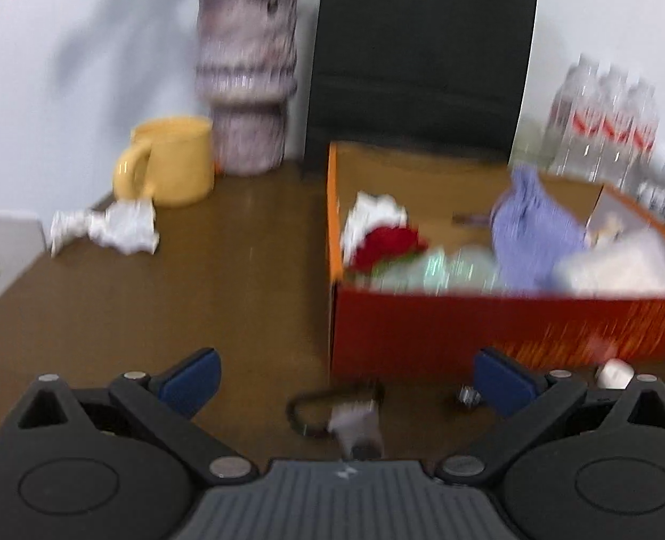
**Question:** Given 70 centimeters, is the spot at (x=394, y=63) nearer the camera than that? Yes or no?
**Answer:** yes

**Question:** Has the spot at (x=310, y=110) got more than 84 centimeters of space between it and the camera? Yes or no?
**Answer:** no

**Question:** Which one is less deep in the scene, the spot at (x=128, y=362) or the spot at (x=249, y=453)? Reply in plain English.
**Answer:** In the depth comparison of the spot at (x=128, y=362) and the spot at (x=249, y=453), the closer one is the spot at (x=249, y=453).

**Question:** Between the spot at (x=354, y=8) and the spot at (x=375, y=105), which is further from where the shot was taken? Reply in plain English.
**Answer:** Measured from the camera, the farther of the spot at (x=375, y=105) and the spot at (x=354, y=8) is the spot at (x=375, y=105).

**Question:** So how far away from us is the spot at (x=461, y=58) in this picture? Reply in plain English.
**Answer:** From the lens, the spot at (x=461, y=58) is about 39.7 centimeters away.

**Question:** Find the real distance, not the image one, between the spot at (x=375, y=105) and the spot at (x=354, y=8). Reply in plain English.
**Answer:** The distance of the spot at (x=375, y=105) from the spot at (x=354, y=8) is about 12.1 centimeters.

